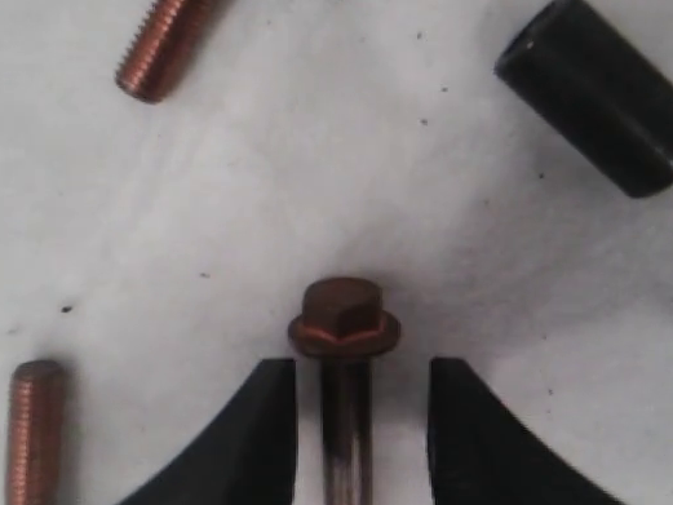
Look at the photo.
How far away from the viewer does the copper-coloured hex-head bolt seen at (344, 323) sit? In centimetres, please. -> 11 centimetres
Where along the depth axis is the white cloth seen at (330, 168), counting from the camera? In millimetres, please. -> 120 millimetres
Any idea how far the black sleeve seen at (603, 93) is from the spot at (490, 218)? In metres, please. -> 0.03 metres
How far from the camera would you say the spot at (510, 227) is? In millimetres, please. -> 122 millimetres
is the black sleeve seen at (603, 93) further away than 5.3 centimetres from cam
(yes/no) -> yes
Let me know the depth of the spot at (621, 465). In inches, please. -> 5 inches
